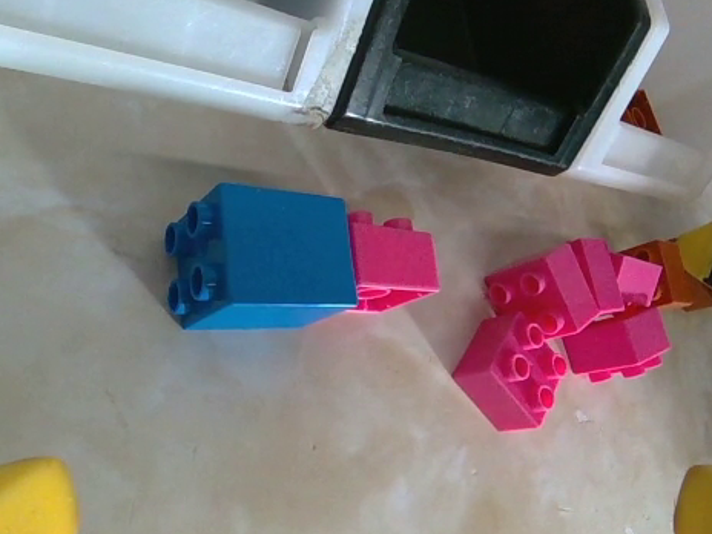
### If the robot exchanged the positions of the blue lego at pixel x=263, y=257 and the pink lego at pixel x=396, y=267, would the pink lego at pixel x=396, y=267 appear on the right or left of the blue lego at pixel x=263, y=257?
Left

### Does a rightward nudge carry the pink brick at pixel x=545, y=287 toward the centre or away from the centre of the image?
Away from the centre

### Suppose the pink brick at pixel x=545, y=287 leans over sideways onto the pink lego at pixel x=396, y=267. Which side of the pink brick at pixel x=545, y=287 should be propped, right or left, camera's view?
Left

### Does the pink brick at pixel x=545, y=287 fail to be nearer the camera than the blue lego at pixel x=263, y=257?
Yes

